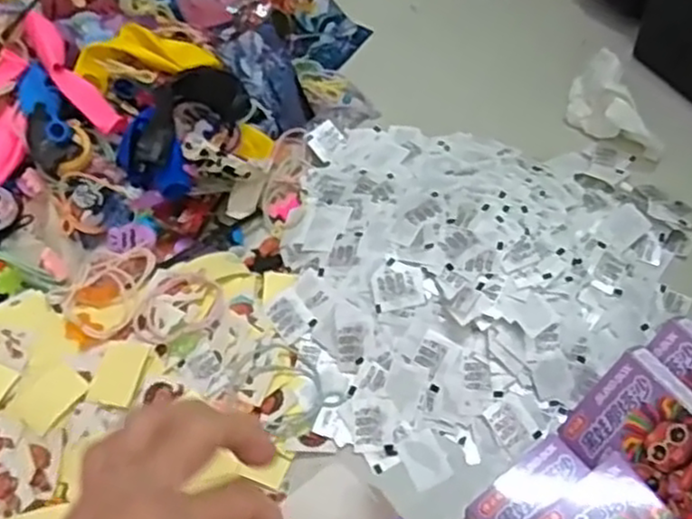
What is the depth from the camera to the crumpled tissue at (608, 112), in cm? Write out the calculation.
Opposite edges: (599, 49), (656, 163)
Physical span parallel to the image plane ≈ 9.2 cm
Span in the image = √((656 − 599)² + (163 − 49)²) = 127 px
Focal length ≈ 710 px
Depth = focal length × physical span ÷ span in the image = 710 × 9.2 ÷ 127 = 51.4 cm
